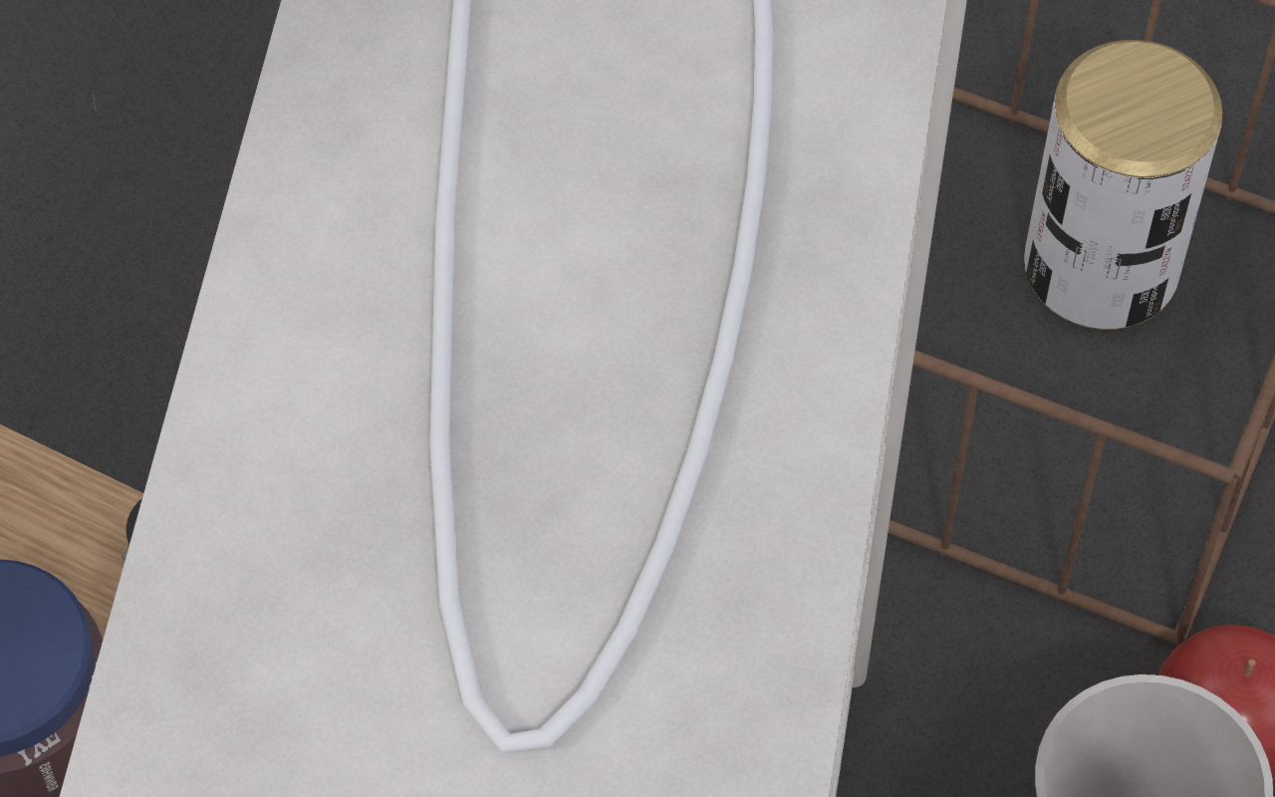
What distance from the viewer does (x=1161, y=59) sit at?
128.7 centimetres

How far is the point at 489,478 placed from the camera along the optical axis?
2.289 feet

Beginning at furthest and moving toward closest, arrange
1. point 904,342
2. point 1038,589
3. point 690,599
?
point 1038,589, point 904,342, point 690,599

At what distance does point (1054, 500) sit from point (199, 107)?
41.2cm

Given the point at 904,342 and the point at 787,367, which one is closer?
the point at 787,367

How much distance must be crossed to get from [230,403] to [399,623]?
66 millimetres

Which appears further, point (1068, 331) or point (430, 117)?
point (1068, 331)

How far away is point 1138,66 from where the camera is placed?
128.6 centimetres

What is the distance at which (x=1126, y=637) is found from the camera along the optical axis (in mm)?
1294

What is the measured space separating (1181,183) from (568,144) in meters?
0.58

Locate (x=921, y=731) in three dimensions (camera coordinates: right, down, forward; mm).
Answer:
(112, 131, 1273)

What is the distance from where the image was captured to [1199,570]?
1236 millimetres

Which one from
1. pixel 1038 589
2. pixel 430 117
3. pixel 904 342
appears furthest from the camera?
pixel 1038 589

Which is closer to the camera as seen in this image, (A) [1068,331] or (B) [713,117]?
(B) [713,117]

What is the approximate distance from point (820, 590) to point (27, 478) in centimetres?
70.5

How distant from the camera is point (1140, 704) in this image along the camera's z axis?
119.3 cm

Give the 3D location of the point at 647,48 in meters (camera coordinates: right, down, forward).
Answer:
(0.002, -0.082, 0.756)

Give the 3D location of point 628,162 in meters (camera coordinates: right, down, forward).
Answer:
(-0.002, -0.054, 0.740)

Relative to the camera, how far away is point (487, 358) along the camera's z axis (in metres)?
0.71

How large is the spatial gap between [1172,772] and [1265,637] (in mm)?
64

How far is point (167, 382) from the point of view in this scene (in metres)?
1.35

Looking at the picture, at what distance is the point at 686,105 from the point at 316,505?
0.434 ft

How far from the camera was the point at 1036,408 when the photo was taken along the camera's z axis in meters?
1.19
